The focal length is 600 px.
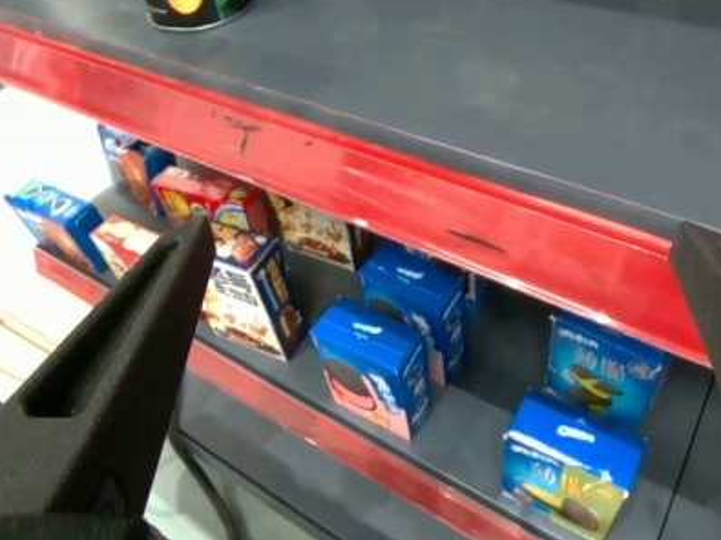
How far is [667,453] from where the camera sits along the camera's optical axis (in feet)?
1.770

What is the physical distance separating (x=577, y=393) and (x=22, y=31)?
0.522m

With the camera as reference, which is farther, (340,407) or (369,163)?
(340,407)

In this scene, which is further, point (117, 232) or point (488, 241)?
point (117, 232)

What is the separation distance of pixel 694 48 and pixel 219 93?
0.245 m

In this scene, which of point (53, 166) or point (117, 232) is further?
point (53, 166)

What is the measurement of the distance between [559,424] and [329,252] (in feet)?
1.245

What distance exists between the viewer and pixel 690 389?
0.572 m

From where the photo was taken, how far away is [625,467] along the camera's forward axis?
0.425 meters

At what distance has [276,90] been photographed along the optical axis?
0.306 metres

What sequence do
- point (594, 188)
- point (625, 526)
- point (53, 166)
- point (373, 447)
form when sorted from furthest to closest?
point (53, 166)
point (373, 447)
point (625, 526)
point (594, 188)

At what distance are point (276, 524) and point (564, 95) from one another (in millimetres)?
821

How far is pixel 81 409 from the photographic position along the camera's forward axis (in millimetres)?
84

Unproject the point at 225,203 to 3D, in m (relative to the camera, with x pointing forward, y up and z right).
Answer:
(0.711, 0.078, -0.157)

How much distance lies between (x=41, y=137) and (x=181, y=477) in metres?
1.197

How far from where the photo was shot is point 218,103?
0.318 m

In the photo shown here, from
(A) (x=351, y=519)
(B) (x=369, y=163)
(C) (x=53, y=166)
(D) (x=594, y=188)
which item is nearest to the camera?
(D) (x=594, y=188)

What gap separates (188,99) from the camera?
329 millimetres

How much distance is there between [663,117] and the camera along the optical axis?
25.0cm

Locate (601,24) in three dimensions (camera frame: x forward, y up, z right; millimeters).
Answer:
(306, 131, 129)

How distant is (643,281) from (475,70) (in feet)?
0.453

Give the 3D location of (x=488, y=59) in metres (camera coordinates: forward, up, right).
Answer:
(0.299, 0.108, 0.066)

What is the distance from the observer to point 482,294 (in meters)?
0.613
